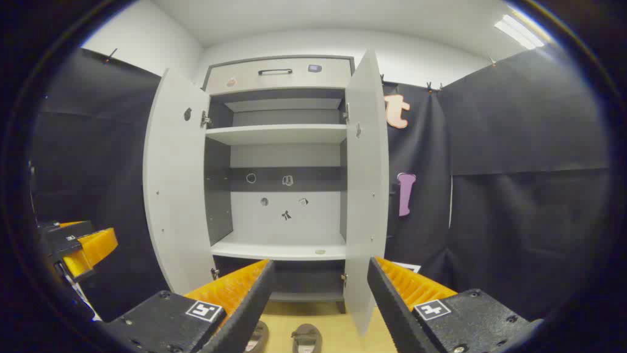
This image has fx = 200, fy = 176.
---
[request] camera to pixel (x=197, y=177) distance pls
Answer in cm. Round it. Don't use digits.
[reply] fifty-one centimetres
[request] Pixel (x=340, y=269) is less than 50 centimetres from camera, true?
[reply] no
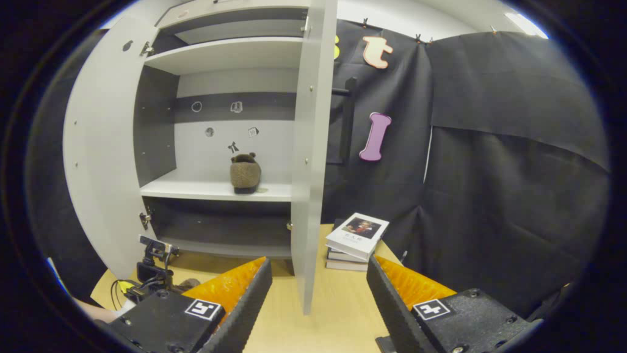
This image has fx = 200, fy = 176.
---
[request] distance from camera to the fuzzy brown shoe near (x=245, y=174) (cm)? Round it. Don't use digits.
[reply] forty-seven centimetres
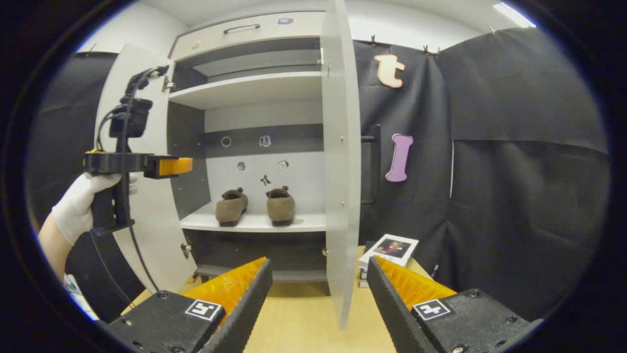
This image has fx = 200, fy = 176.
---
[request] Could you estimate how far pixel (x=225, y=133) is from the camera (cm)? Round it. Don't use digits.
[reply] seventy-two centimetres
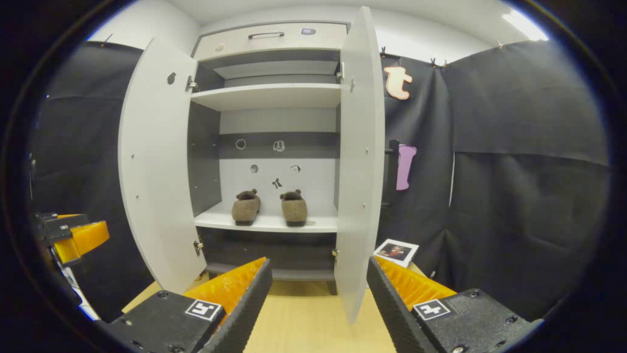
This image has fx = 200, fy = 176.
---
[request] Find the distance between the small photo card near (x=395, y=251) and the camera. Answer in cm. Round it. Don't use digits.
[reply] seventy-four centimetres
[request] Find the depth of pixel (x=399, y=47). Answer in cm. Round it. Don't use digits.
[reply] one hundred centimetres
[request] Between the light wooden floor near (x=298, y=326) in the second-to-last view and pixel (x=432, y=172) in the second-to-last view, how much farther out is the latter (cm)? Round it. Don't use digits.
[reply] sixty-one centimetres
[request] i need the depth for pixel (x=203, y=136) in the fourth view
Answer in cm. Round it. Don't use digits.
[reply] sixty-one centimetres
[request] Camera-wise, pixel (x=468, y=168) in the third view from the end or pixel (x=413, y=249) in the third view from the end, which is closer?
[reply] pixel (x=468, y=168) in the third view from the end
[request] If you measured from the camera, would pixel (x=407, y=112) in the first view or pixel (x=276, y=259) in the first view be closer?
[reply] pixel (x=276, y=259) in the first view
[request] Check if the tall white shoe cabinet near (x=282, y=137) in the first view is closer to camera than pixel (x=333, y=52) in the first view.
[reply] yes
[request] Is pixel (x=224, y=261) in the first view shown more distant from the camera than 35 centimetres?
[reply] yes
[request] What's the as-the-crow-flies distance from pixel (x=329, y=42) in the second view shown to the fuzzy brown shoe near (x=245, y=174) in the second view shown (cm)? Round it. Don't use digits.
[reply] thirty-nine centimetres
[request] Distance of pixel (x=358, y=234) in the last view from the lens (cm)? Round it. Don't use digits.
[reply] thirty-four centimetres
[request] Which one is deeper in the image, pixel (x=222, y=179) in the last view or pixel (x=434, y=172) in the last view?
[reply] pixel (x=434, y=172) in the last view
